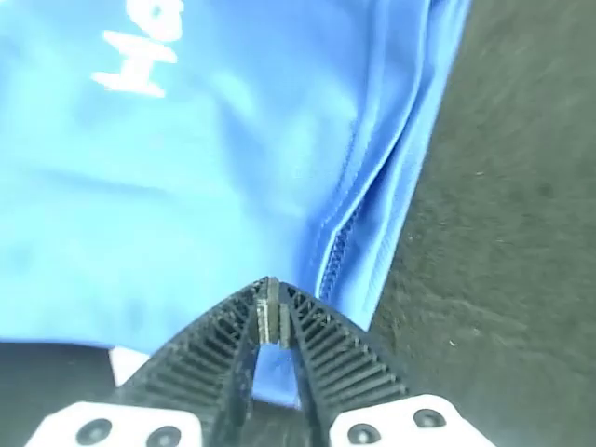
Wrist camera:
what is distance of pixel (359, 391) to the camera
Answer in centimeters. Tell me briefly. The camera is 8.5 centimetres from pixel (359, 391).
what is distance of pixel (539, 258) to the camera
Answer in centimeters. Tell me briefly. The camera is 16.2 centimetres from pixel (539, 258).
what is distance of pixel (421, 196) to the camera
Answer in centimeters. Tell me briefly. The camera is 15.9 centimetres from pixel (421, 196).
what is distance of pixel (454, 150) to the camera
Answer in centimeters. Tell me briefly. The camera is 15.7 centimetres from pixel (454, 150).
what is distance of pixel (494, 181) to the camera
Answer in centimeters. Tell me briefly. The camera is 15.8 centimetres from pixel (494, 181).
